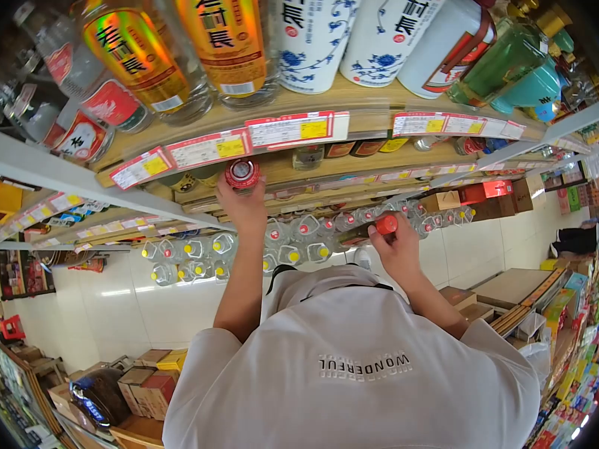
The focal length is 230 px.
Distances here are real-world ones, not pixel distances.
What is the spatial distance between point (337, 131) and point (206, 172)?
28.4 centimetres

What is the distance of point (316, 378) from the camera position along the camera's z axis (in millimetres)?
211

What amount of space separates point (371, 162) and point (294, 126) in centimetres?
36.1

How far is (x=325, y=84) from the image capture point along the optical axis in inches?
8.55

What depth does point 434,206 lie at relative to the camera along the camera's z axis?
4.106ft

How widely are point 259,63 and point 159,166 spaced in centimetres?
17.0

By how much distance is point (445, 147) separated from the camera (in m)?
0.555

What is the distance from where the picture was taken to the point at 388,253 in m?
0.365

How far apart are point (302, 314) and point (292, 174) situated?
1.055ft

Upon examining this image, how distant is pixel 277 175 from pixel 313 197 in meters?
0.308

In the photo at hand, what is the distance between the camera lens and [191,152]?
0.231 m

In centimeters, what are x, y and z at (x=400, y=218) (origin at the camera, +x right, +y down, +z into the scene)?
(17.2, -1.0, 36.5)

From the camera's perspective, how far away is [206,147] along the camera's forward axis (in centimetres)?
23.2

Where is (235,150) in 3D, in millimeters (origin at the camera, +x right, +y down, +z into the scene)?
(-72, -83, 243)

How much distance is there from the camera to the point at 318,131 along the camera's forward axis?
0.801ft

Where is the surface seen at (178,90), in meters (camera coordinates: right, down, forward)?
(-0.109, -0.122, 0.162)

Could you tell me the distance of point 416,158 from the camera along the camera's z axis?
1.814ft

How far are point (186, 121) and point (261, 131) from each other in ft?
0.292
